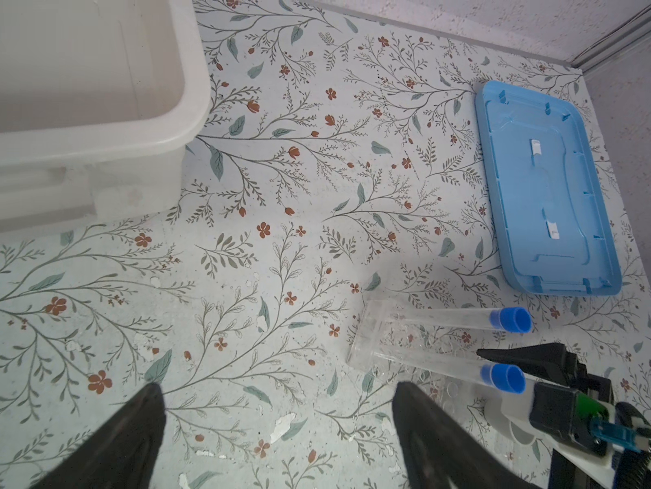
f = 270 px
Measured in 3D, the distance from the white tub near <186, 106> to the blue lid near <549, 191> is 597 millimetres.
In the real scene, the spot at pixel <291, 407> and the spot at pixel <254, 360> are separated by 62 millimetres, point to point.
Relative to the camera, the white tub near <186, 106> sits at a depth of 129 millimetres.
The camera sees the spot at pixel <291, 407> at a depth of 287 millimetres.
The direct distance between the spot at pixel <568, 384> and the spot at pixel <445, 102> works out to 386 millimetres.
From the lens, the blue lid near <549, 191> is about 530 millimetres away.
Along the camera's viewing axis, the spot at pixel <445, 102> is 480 millimetres out.
